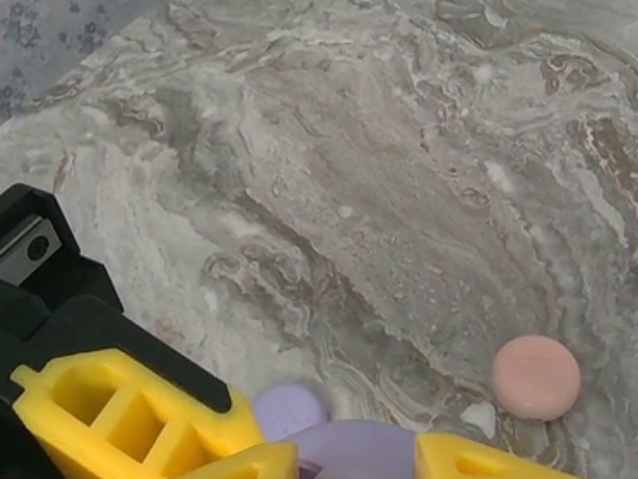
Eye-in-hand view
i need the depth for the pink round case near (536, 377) about 37.1 cm
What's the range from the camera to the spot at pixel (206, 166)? about 55.1 cm
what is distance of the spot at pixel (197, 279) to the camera about 48.8 cm
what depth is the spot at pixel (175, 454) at about 11.3 cm
